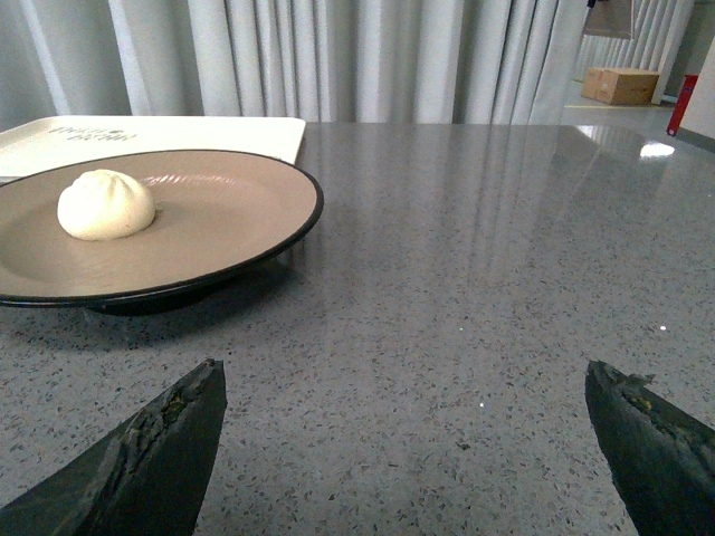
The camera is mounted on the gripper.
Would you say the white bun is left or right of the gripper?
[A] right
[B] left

B

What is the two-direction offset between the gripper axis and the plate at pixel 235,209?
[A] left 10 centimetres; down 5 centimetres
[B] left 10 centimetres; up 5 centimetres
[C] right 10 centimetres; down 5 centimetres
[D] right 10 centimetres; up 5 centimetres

A

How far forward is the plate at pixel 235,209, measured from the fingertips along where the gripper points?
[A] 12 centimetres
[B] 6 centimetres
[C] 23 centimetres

C

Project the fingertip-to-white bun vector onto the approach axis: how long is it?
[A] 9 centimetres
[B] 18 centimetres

B

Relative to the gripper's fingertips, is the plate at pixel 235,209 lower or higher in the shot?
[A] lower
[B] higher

B

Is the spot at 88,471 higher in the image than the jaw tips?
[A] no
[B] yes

A

